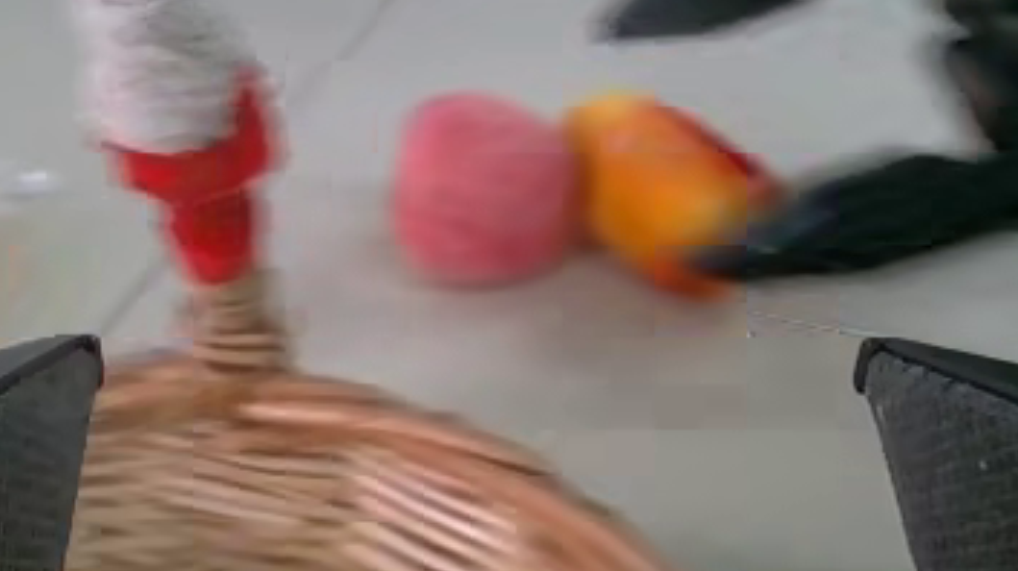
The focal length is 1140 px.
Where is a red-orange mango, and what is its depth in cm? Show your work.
Pixel: (670, 180)
Edge pixels: (613, 256), (690, 117)
Size in pixels = sqrt((690 - 613)^2 + (256 - 117)^2) = 159 px
Real size: about 5.0 cm
Depth = focal length * real size / size in pixels = 1140 * 5.0 / 159 = 35.8 cm
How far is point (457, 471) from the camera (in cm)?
18.9
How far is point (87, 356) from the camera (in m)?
0.100
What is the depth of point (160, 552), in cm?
22.4
